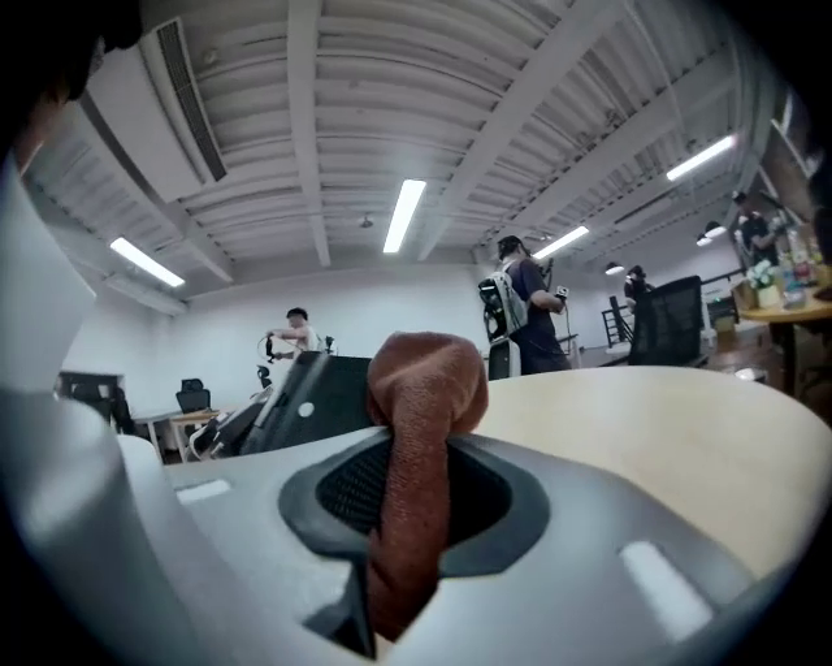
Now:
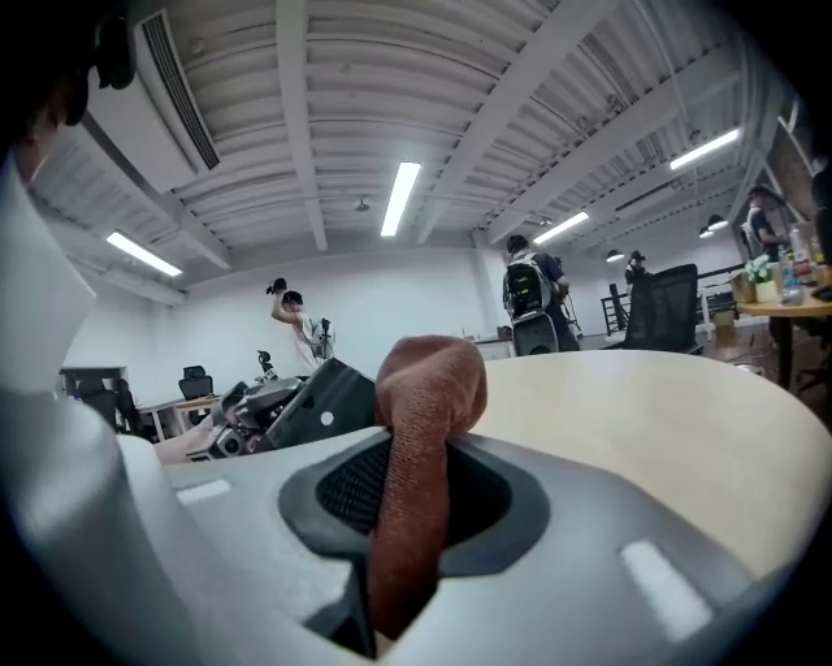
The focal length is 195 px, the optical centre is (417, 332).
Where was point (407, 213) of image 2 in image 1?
[410, 230]
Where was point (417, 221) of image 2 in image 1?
[420, 238]
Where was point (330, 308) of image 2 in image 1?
[333, 324]
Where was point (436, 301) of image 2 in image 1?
[438, 317]
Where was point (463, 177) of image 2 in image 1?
[465, 194]
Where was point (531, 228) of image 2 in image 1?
[531, 243]
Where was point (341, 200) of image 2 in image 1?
[345, 217]
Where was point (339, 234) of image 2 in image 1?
[343, 250]
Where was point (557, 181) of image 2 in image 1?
[557, 196]
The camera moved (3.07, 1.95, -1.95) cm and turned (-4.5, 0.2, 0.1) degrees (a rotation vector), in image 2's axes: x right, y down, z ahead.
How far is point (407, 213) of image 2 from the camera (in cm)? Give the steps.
In image 1: (410, 230)
Lens distortion: too large to triangulate
Depth ~ 316.5 cm
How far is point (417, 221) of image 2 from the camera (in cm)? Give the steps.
In image 1: (420, 238)
Lens distortion: small
Corrected for the turn = (420, 238) rotated by (4.5, -0.2, -0.1) degrees = (419, 218)
Disparity in y = 218 - 221 = -3 px, too small to triangulate
Depth ~ 339.8 cm
